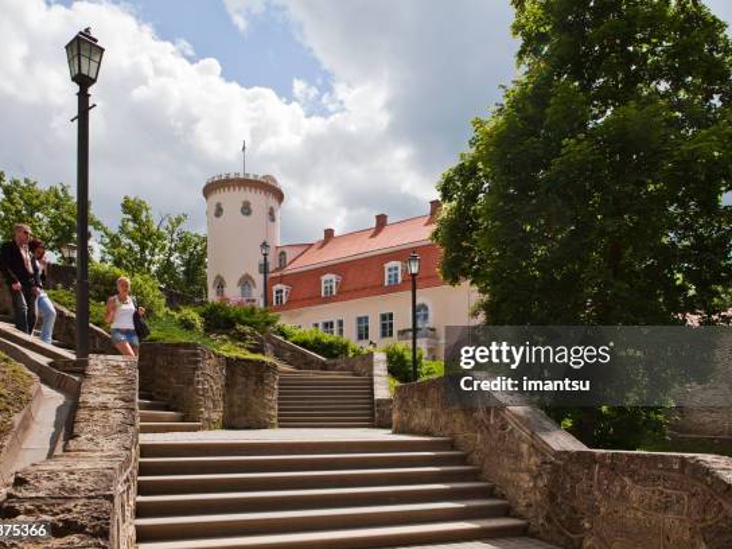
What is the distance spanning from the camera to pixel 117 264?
1639 inches

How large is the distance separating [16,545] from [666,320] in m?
9.11

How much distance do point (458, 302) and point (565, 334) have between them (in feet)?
83.6

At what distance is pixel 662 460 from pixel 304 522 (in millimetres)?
3202

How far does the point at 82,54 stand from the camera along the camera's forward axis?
7805 mm

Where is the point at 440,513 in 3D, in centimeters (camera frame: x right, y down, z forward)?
(76, 243, 626)

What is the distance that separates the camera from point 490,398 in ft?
23.3

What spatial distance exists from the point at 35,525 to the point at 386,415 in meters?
12.2

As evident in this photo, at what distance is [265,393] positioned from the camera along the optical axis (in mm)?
13217

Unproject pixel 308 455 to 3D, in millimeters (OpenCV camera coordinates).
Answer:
(-645, 2041, 6946)

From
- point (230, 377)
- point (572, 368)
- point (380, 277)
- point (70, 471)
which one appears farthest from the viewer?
point (380, 277)

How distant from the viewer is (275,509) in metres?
5.97

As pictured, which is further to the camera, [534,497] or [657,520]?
[534,497]

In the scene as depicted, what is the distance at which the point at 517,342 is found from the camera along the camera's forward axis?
10.2m

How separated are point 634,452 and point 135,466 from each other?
449 cm

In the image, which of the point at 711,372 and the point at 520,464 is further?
the point at 711,372

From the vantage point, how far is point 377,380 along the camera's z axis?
56.9ft

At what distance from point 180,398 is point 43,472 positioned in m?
7.02

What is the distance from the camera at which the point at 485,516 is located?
643 centimetres

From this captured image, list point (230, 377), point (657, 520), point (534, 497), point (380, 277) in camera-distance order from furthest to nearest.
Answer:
1. point (380, 277)
2. point (230, 377)
3. point (534, 497)
4. point (657, 520)

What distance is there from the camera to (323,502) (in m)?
6.17

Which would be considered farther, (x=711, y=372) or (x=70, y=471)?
(x=711, y=372)

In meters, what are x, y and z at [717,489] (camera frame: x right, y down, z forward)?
(2.66, 1.62, 4.63)
